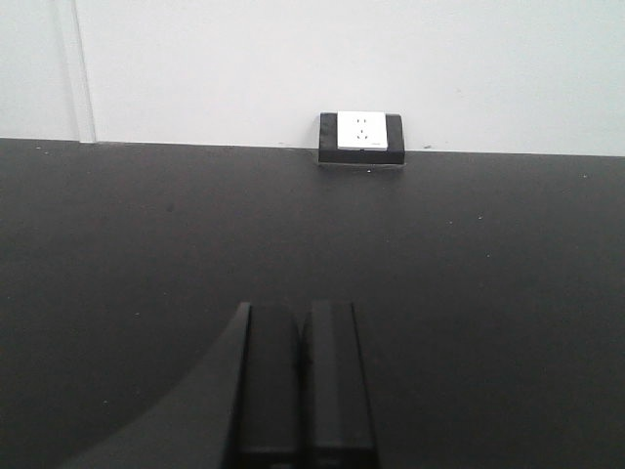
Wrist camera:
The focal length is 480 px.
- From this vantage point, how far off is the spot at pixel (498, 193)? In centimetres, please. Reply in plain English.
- The estimated depth of the spot at pixel (498, 193) from the camera is 69.8 cm.
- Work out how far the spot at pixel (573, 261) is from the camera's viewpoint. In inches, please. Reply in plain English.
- The spot at pixel (573, 261) appears at a camera distance of 20.5 in.
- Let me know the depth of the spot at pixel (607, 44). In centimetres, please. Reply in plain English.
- The spot at pixel (607, 44) appears at a camera distance of 79.9 cm.
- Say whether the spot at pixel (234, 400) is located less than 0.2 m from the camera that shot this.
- Yes.
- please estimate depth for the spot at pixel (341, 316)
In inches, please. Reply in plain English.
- The camera is separated from the spot at pixel (341, 316) by 4.2 in.
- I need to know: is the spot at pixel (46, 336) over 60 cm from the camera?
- No.
